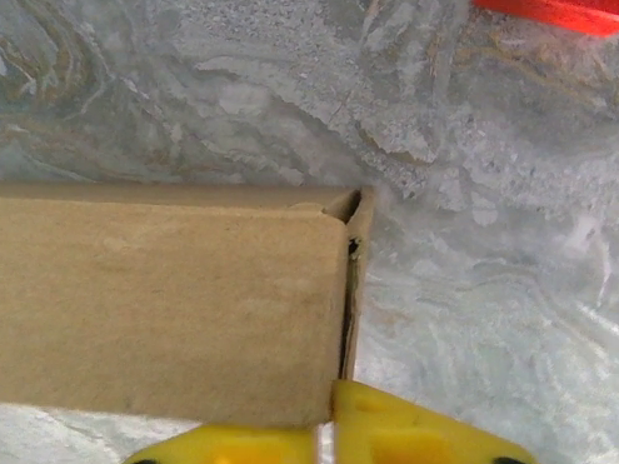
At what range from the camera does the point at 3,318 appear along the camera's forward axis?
92 mm

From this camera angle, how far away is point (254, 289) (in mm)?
81

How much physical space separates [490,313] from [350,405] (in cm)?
17.6

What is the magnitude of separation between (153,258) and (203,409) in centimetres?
2.7

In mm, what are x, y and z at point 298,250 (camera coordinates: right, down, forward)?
(-2, 3, 80)

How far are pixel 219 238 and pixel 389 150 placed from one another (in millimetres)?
160

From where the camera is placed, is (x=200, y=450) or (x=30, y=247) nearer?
(x=200, y=450)

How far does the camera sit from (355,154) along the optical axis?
230mm

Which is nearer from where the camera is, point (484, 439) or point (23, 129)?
point (484, 439)

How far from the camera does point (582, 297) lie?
9.01 inches

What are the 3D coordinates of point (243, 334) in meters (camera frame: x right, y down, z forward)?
(-0.011, 0.017, 0.080)

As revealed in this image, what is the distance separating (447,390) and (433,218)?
0.09 meters

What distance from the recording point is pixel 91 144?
246mm

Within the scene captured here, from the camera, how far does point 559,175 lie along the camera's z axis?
22.0cm

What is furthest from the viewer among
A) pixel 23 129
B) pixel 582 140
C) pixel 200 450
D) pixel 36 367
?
pixel 23 129

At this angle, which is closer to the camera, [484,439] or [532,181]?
[484,439]

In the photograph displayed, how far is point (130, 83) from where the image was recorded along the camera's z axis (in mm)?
237

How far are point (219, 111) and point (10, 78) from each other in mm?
109

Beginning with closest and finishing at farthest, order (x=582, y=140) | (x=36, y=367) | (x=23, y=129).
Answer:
(x=36, y=367) < (x=582, y=140) < (x=23, y=129)

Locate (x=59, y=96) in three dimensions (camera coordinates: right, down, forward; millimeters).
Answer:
(-124, -67, 243)

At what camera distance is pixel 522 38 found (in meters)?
0.21

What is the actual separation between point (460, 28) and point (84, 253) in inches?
7.45

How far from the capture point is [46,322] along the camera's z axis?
0.09 meters
